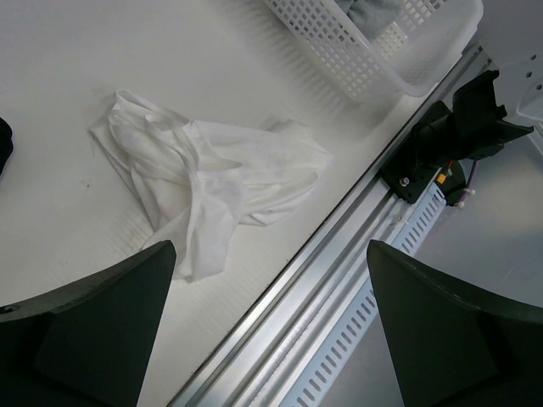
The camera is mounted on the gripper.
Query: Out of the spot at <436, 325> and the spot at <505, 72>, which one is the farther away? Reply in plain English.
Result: In this photo, of the spot at <436, 325> and the spot at <505, 72>, the more distant one is the spot at <505, 72>.
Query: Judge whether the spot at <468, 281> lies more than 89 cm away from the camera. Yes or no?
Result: No.
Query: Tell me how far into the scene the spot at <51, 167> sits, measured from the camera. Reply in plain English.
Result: From the look of it, the spot at <51, 167> is 30.9 cm from the camera.
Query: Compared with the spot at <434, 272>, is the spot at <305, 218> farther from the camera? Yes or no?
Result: Yes.
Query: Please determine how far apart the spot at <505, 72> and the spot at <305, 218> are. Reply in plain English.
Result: In the real scene, the spot at <505, 72> and the spot at <305, 218> are separated by 27.0 cm, point to point.
